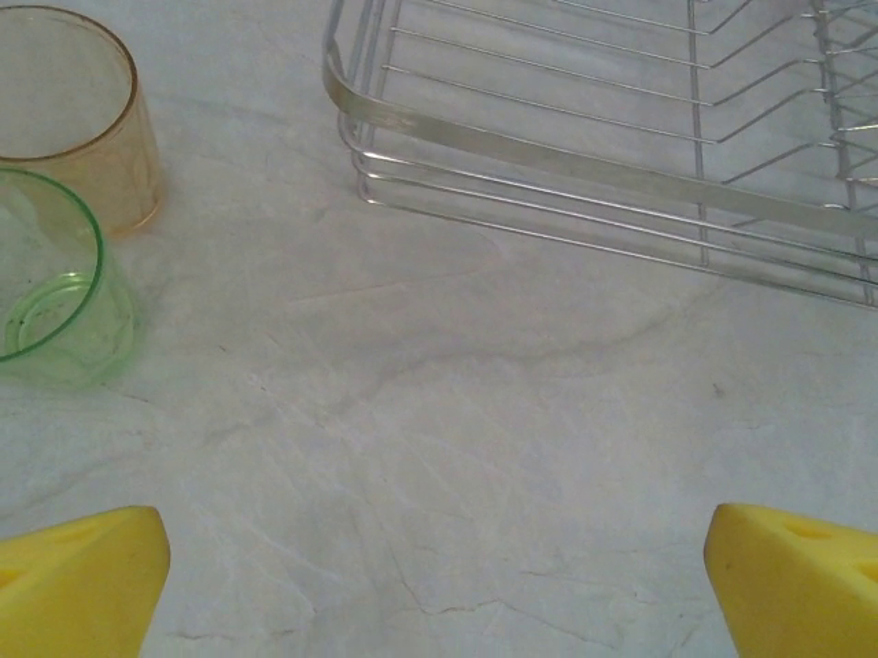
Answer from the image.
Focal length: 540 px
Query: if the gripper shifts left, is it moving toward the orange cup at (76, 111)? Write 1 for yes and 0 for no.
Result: 1
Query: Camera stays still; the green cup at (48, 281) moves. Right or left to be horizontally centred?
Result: right
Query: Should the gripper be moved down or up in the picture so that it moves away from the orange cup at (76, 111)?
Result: down
